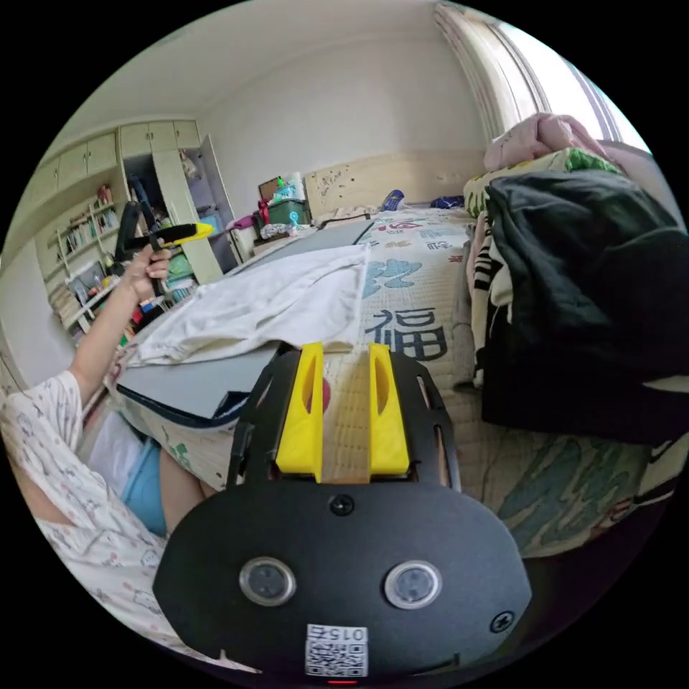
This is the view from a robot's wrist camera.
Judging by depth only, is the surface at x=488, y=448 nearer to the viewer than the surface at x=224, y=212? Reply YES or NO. YES
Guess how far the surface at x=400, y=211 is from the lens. That's 2.00 m.
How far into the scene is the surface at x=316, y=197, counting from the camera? The depth is 2.65 m.
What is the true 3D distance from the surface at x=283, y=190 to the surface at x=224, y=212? That's roughly 1.59 m.
